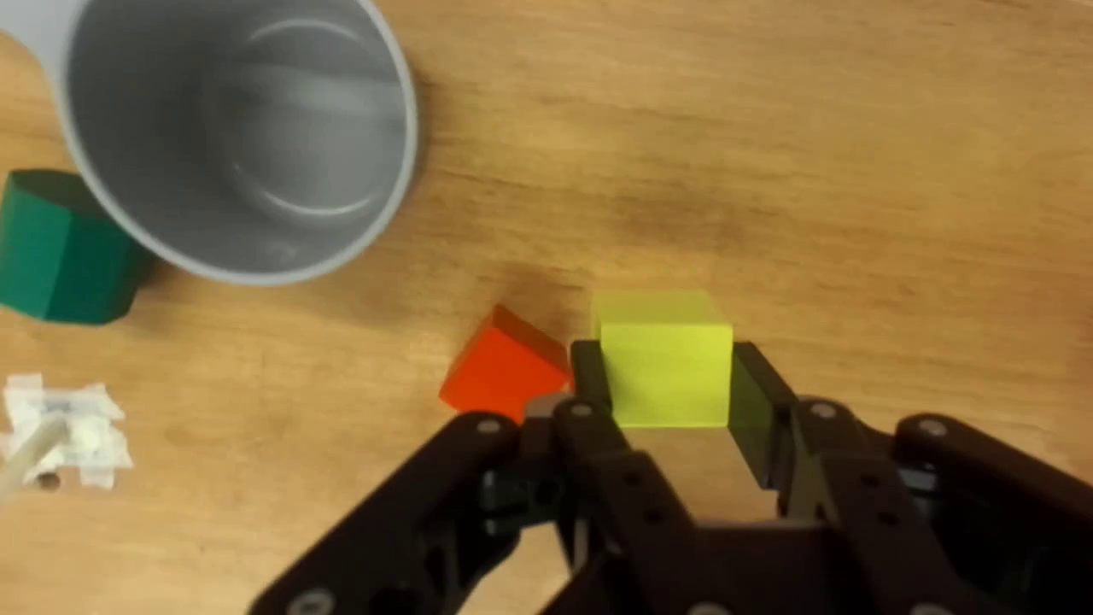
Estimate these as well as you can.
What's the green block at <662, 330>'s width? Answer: 3.2 cm
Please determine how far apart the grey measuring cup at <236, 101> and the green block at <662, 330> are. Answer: 15.6 cm
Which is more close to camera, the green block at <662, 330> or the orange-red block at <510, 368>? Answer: the green block
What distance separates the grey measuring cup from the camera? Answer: 20.3 cm
